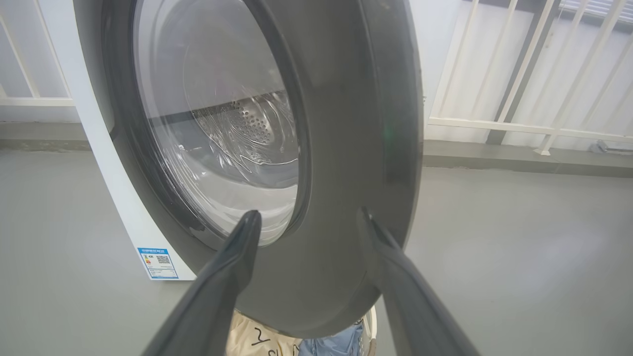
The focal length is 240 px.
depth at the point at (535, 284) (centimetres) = 65.2
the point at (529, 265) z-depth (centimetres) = 70.7
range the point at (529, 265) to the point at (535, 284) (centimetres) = 7.0
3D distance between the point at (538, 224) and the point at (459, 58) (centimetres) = 78.8
